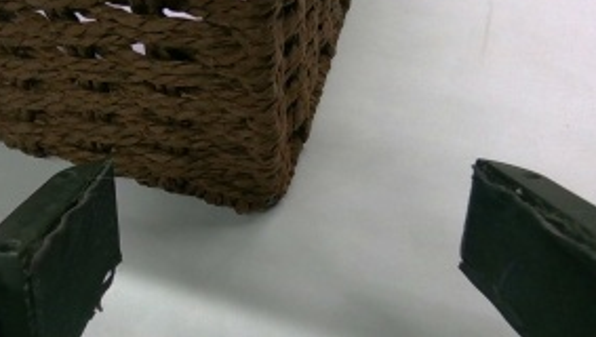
how far away is point 253,1 from the camera in this shot It's roughly 8.4 cm from the lens.
What's the difference between how far point 182,135 is and how far point 49,319 is from the camera? Something like 5.8 cm.
Find the distance between point 276,306 and the camera. 12.4 cm, roughly.
depth of point 161,272 Roughly 12.7 cm.
How far back from the lens is point 17,266? It's roughly 5.7 cm from the lens.
does point 142,196 exceed 30 cm in distance from the camera No
Any idea how far point 276,306 is from point 161,272? Just about 3.4 cm.
